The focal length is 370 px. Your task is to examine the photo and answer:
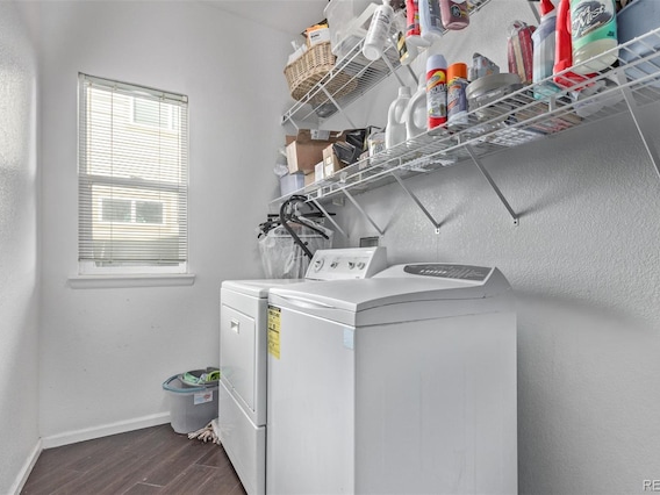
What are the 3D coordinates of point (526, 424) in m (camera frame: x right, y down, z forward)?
(0.72, 0.64, 1.29)

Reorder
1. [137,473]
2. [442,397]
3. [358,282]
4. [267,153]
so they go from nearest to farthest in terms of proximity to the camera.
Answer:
1. [442,397]
2. [358,282]
3. [137,473]
4. [267,153]

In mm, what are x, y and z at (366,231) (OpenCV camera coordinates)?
(230, -97, 2248)

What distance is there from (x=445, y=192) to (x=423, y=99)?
484 mm

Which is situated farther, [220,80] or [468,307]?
[220,80]

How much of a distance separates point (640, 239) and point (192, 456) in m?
2.29

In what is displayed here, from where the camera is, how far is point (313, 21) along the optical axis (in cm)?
279

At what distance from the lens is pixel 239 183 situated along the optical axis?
2.77m

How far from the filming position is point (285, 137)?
2.93 meters

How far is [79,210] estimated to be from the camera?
2.33 meters

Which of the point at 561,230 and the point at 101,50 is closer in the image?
the point at 561,230

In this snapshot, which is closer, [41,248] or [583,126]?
[583,126]

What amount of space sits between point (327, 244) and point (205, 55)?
5.36ft

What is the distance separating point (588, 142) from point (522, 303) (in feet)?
1.94

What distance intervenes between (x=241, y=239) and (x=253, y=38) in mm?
1550

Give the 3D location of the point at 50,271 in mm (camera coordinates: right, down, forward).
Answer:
(-1646, 141, 2237)

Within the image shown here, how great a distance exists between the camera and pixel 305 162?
235cm

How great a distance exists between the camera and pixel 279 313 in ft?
4.69

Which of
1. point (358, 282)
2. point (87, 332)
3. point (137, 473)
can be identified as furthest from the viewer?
point (87, 332)

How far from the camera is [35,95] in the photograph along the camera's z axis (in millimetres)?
2083

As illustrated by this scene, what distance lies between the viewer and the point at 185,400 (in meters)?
2.29

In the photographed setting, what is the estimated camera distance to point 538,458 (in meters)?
1.25

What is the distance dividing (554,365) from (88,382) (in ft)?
8.33
